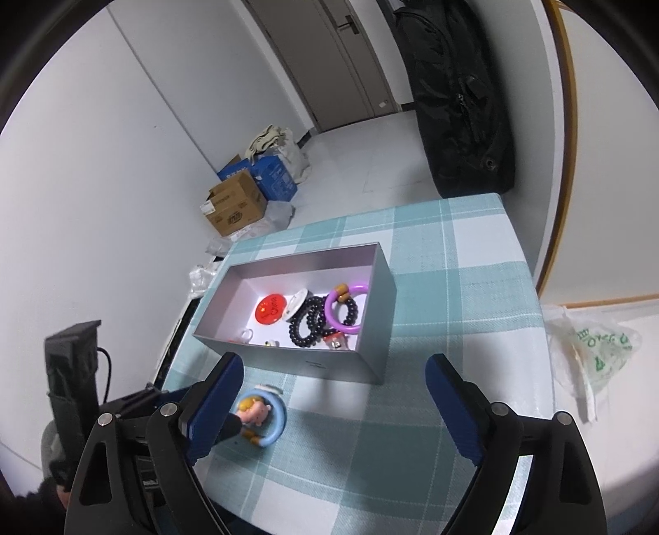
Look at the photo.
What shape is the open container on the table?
Rectangular
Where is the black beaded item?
In the open box
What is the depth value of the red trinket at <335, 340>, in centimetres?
21.3 cm
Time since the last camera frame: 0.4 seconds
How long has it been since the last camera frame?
It has been 0.4 seconds since the last camera frame.
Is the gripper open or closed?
Open
